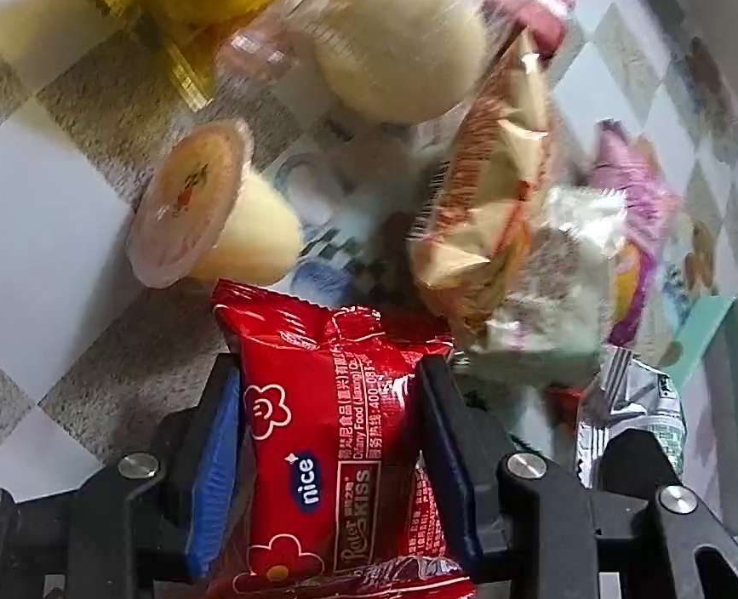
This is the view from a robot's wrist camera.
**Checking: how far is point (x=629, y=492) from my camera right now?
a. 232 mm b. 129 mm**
b

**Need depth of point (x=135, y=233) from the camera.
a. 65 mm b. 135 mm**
b

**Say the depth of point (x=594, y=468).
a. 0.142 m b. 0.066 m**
a

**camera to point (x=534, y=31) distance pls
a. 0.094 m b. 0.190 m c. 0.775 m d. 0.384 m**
b

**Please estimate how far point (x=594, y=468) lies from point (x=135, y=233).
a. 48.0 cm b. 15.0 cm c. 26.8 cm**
b

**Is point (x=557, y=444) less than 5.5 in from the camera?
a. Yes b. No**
b

